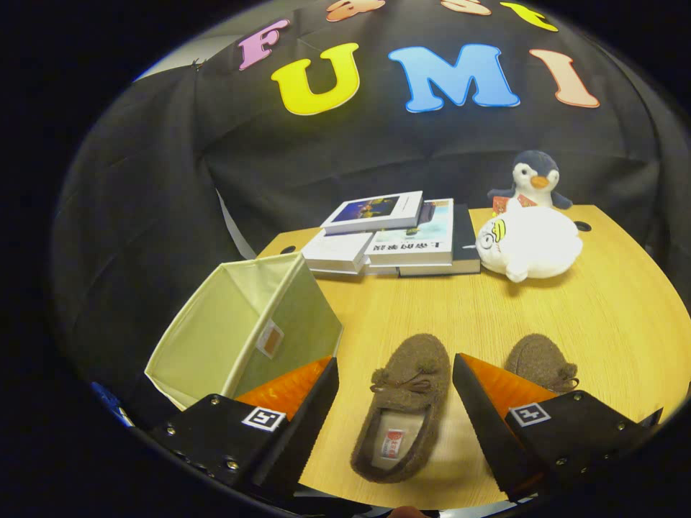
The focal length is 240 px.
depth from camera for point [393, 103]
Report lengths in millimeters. 568 millimeters
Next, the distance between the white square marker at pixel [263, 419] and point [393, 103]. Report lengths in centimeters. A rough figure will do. 81 centimeters
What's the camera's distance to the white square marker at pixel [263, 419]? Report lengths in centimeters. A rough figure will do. 6 centimeters
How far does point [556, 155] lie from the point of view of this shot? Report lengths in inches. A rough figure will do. 17 inches
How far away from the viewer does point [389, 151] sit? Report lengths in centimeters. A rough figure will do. 68 centimeters
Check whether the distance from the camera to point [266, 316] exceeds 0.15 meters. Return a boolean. true
